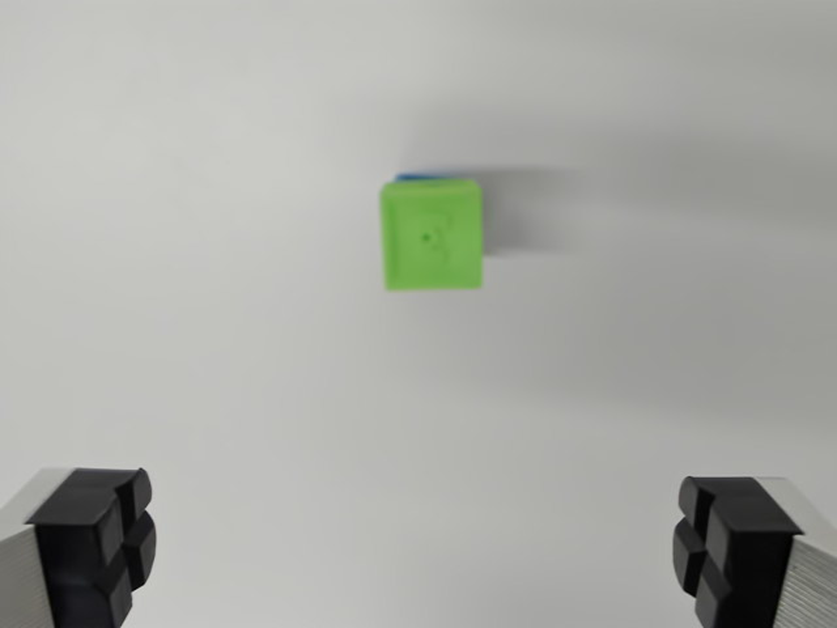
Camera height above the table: 46cm
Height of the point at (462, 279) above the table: 10cm
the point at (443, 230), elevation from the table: 10cm
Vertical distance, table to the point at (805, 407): 0cm
